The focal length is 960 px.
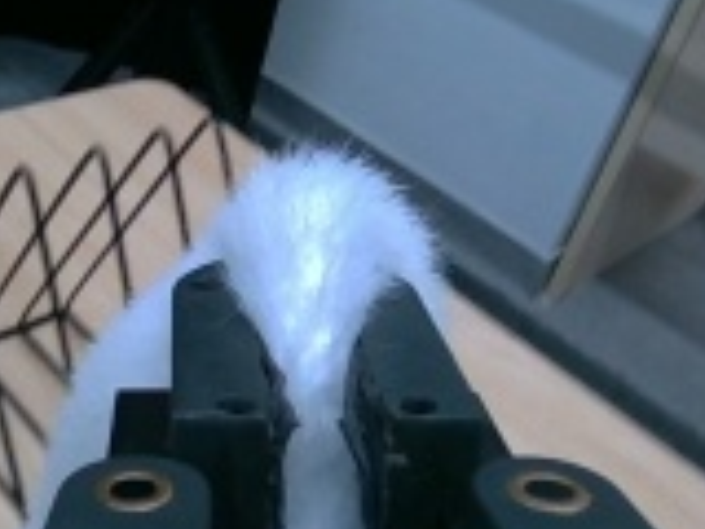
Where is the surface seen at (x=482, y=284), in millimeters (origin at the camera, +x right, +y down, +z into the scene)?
(217, 35, 1720)

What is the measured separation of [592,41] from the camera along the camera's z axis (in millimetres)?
1525

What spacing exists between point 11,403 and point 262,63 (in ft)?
4.788

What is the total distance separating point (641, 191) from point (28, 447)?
1.450 metres

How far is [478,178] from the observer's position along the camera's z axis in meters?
1.741

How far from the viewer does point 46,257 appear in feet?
1.785

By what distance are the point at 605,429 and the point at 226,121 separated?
119.5 centimetres

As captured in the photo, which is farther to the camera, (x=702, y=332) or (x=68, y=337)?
(x=702, y=332)

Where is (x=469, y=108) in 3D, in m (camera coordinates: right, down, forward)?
(0.193, -0.270, 1.706)

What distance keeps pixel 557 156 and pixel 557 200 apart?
0.247ft

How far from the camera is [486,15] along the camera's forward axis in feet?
5.320

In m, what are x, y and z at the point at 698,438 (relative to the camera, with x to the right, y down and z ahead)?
(0.511, 0.263, 1.531)

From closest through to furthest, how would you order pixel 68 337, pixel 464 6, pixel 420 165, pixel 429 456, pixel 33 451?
pixel 429 456 → pixel 33 451 → pixel 68 337 → pixel 464 6 → pixel 420 165

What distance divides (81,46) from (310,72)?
484 millimetres

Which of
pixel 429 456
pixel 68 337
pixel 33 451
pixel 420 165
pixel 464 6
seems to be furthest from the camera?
pixel 420 165

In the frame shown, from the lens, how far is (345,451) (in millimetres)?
92

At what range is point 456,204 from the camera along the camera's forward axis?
1.790 metres

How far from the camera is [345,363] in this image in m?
0.098

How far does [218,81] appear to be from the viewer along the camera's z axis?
166.1cm

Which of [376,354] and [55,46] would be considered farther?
[55,46]

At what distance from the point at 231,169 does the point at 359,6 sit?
1178 millimetres

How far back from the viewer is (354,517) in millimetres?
88

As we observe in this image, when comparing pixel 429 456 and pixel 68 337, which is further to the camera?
pixel 68 337
